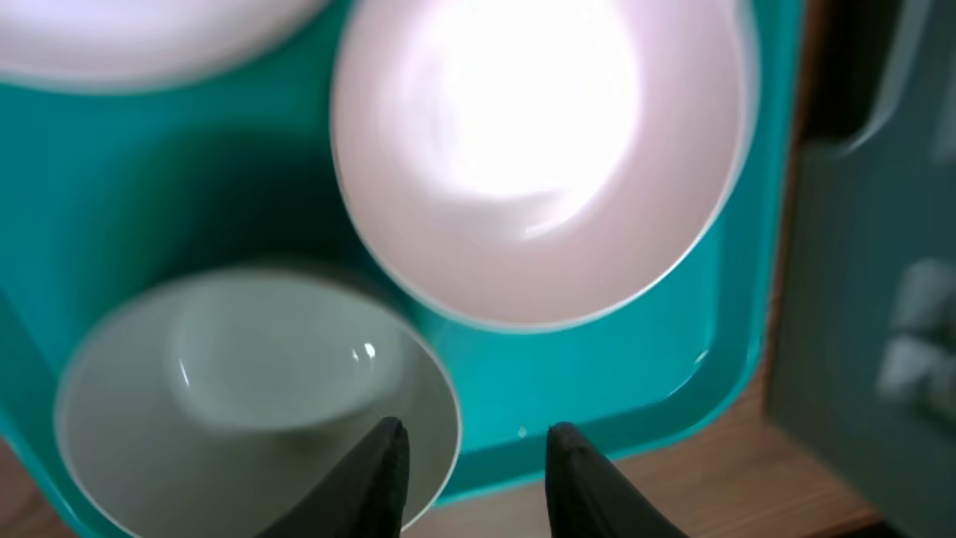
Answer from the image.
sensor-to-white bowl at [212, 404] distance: 19.5cm
